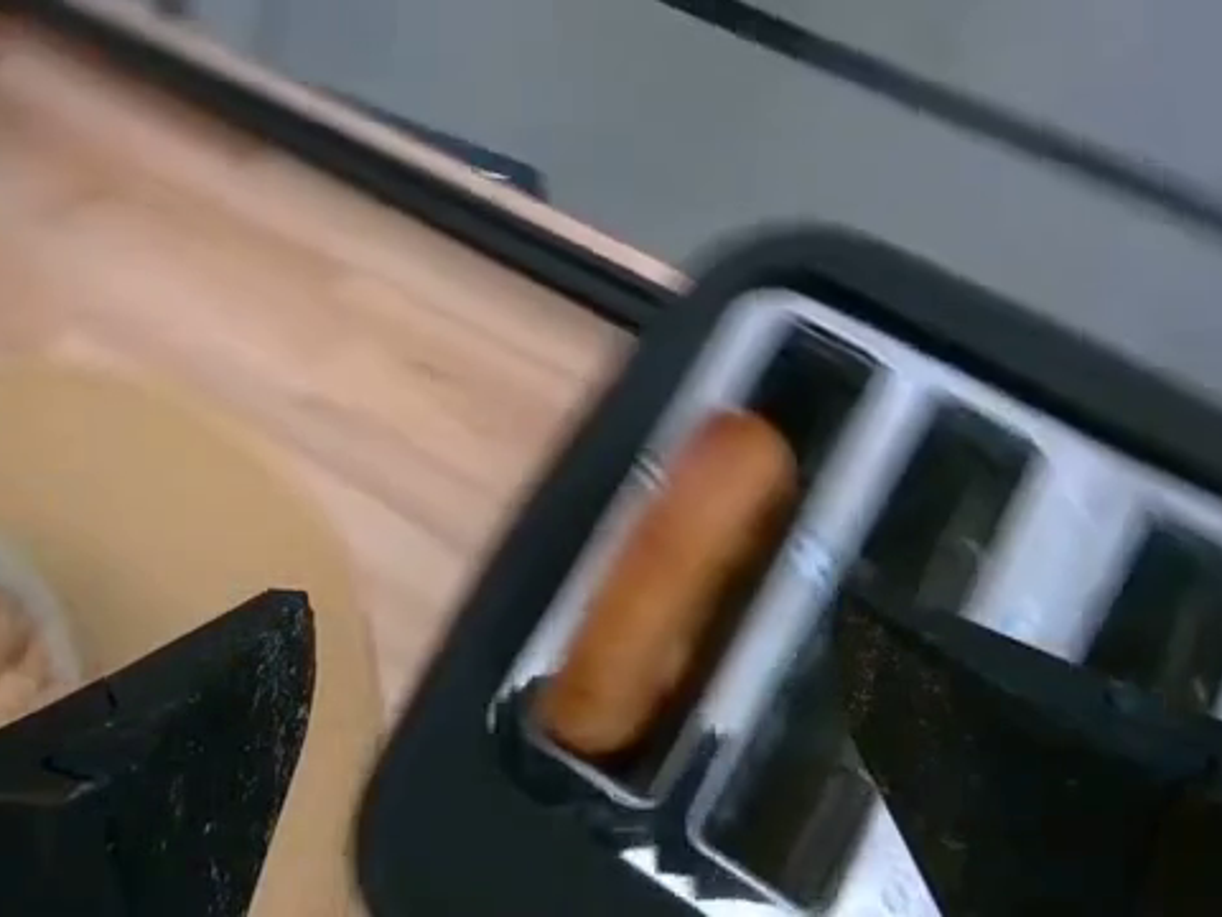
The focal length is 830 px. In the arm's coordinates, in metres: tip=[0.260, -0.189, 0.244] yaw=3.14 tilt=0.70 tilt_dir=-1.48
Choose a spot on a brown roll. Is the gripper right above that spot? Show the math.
Brown roll: pixel (670, 584)
Going straight down, the gripper lands at: (581, 668)
Offset right in the image ~ 0.021 m
Offset up in the image ~ 0.018 m
Image right, in the arm's axes = (cos(yaw), sin(yaw)) = (cos(3.14), sin(3.14)) = (-1.000, 0.002)
Image up, in the arm's axes = (-sin(yaw), cos(yaw)) = (-0.002, -1.000)
Move = offset right * image right + offset up * image up = 0.021 * (-1.000, 0.002) + 0.018 * (-0.002, -1.000) = (-0.021, -0.018) m
New position = tip + move = (0.260, -0.189) + (-0.021, -0.018) = (0.239, -0.207) m
Length of the move = sqrt((-0.021)**2 + (-0.018)**2) = 0.028 m
Lined up (within 0.02 m)? 0.028 >= 0.02, so no
